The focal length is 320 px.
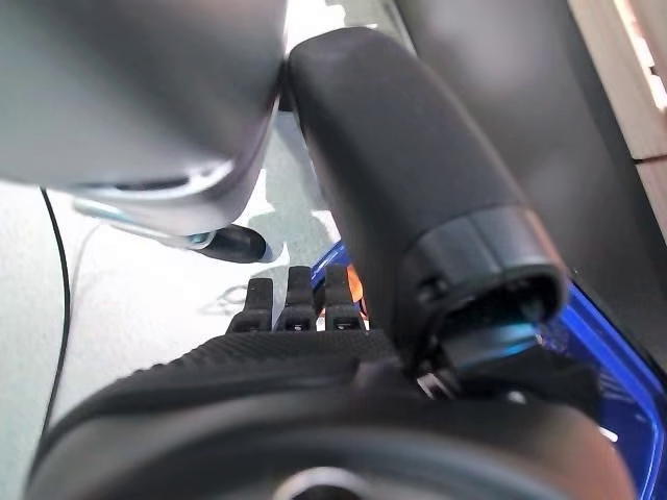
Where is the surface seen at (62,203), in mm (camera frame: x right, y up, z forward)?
(-465, 69, 543)

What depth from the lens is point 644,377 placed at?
32.8 cm

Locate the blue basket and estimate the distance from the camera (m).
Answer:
(609, 364), 0.335 m

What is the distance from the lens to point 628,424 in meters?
0.363

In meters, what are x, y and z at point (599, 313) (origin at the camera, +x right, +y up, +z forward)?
(0.271, -0.071, 0.320)

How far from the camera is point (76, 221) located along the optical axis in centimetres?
54.7

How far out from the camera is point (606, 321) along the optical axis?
0.320 m

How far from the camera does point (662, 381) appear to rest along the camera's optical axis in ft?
1.065

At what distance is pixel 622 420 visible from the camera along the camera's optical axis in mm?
370

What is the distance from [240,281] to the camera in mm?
583

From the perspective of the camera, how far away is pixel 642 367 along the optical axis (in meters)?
0.324
